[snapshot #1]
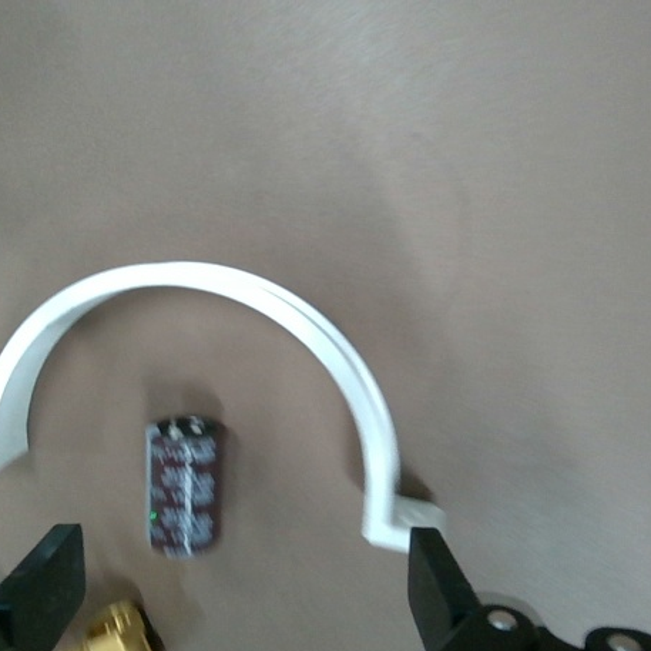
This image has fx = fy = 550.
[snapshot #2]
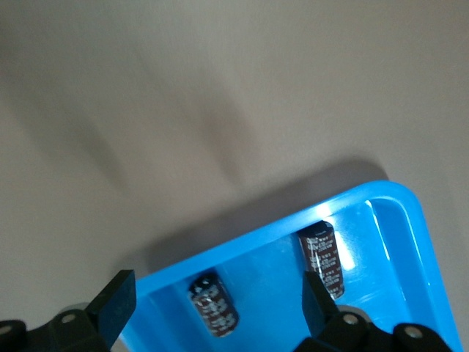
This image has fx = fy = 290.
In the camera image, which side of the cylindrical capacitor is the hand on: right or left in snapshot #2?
left
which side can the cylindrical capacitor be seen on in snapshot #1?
left
